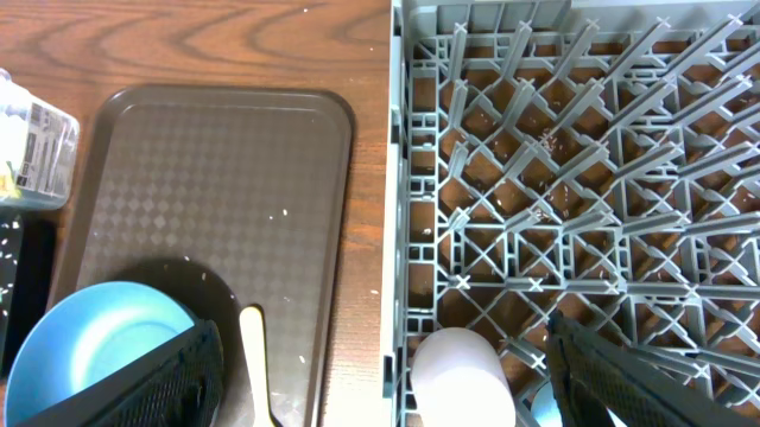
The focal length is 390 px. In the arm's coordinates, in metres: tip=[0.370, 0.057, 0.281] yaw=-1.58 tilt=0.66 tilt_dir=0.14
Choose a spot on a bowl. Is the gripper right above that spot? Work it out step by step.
Bowl: at (116, 319)
Spot straight below the gripper: (410, 312)
Gap right in the picture ≈ -0.299 m
Gap up in the picture ≈ -0.012 m
Picture right, in the arm's axes = (cos(yaw), sin(yaw)) = (cos(-1.58), sin(-1.58)) = (-0.009, -1.000)
Picture up, in the arm's axes = (-sin(yaw), cos(yaw)) = (1.000, -0.009)
Move = gap right × picture right + gap up × picture up = -0.299 × (-0.009, -1.000) + (-0.012) × (1.000, -0.009) = (-0.009, 0.299) m
Target = tip + move = (0.370, 0.057) + (-0.009, 0.299) = (0.361, 0.356) m
Length of the move = √((-0.009)² + 0.299²) = 0.299 m
Lined up (within 0.02 m)? 0.299 ≥ 0.02, so no
